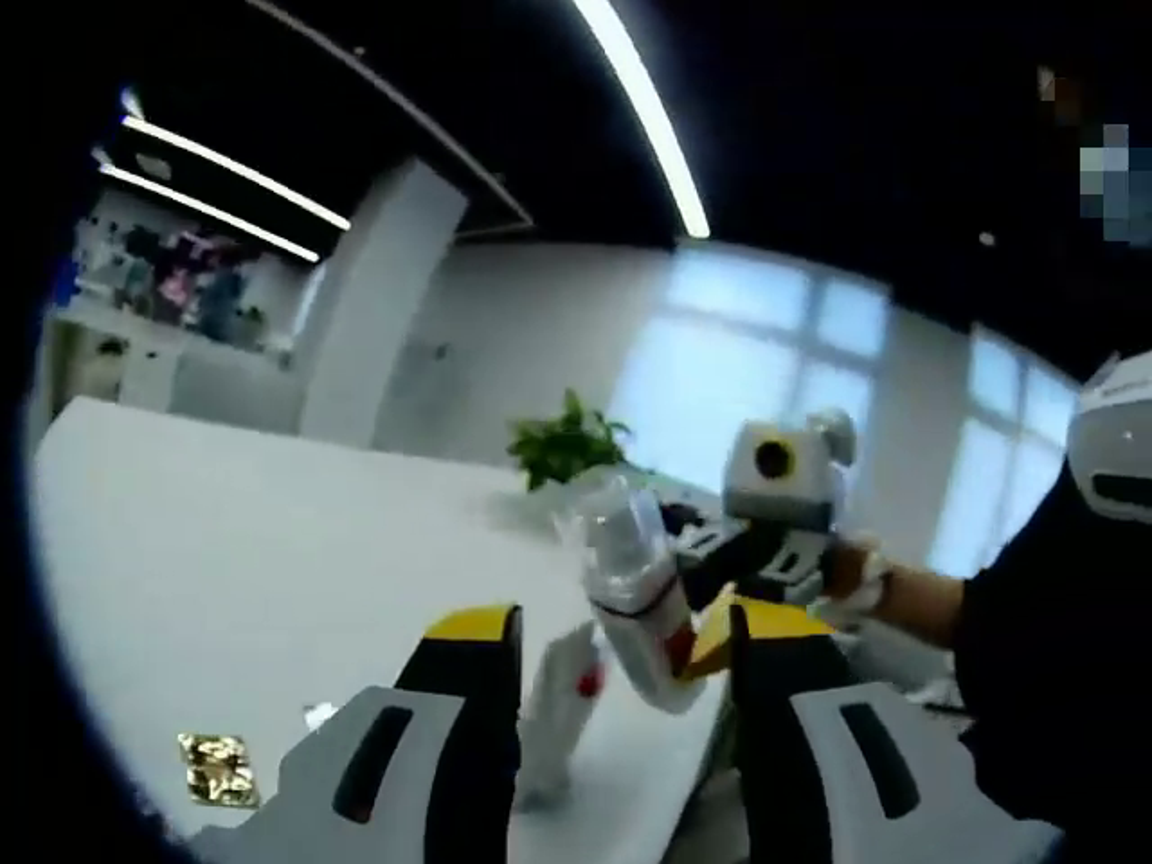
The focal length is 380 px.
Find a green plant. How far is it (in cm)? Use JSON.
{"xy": [558, 449], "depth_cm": 104.0}
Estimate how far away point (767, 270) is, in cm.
234.5
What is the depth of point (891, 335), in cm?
202.1
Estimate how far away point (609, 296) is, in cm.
263.8
